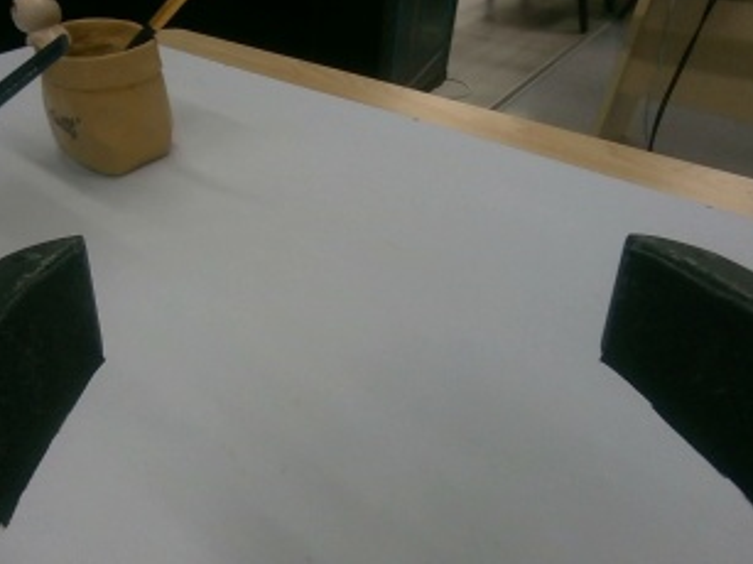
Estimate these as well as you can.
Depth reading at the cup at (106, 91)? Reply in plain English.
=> The camera is 31.0 cm from the cup at (106, 91).
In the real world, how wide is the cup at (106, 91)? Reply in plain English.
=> Somewhere near 7.5 cm.
